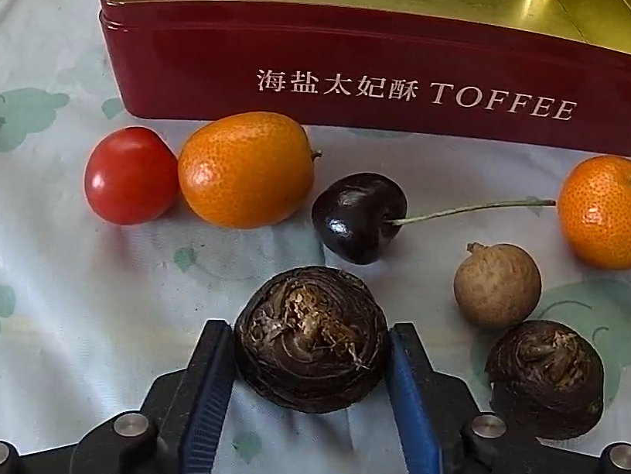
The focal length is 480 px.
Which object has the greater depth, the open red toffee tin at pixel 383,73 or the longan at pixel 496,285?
The open red toffee tin
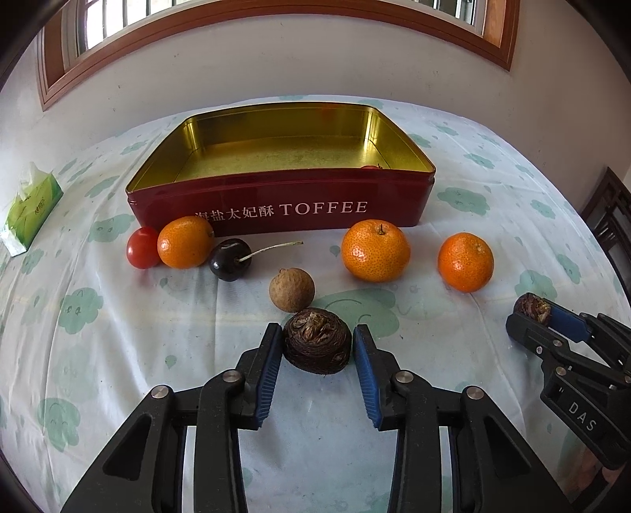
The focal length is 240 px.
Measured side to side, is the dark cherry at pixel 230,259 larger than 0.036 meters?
Nope
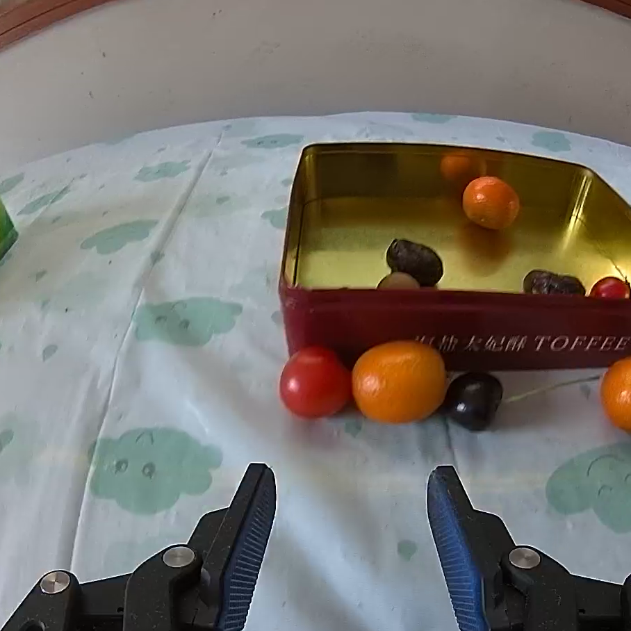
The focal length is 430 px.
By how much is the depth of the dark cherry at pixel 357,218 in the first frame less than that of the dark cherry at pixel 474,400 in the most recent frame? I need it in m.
0.044 meters
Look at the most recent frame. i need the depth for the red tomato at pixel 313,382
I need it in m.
~0.179 meters
